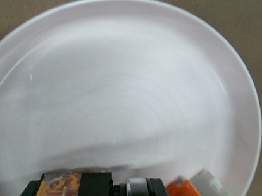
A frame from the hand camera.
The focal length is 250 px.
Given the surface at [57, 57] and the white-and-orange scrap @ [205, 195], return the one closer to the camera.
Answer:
The surface at [57, 57].
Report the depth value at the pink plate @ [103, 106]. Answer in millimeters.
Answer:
149 mm.
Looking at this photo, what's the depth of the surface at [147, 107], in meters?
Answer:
0.156 m.
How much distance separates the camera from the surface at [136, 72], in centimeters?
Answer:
14.7 cm.
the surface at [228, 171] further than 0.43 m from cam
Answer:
No.
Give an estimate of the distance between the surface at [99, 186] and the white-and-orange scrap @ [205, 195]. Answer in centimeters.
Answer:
7.7 cm.
